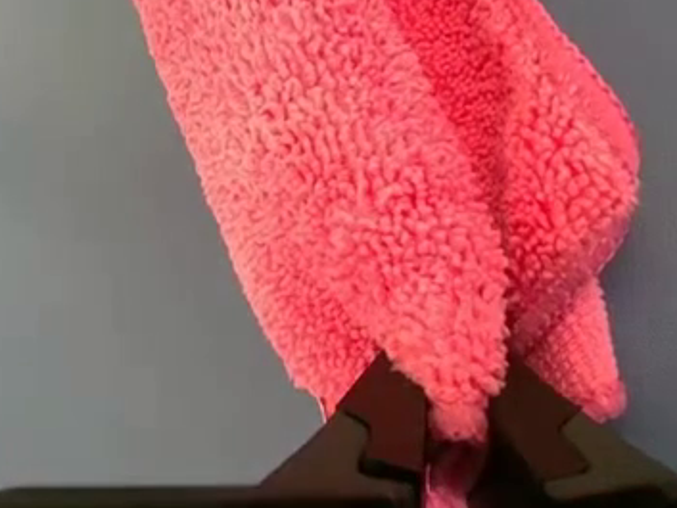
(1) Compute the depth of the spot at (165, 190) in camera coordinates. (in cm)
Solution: It's about 17.1cm away.
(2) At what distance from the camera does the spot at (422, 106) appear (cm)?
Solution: Somewhere near 10.5cm.
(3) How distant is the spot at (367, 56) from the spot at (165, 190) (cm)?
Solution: Close to 8.3cm.
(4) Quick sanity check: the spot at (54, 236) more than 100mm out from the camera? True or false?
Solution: True.
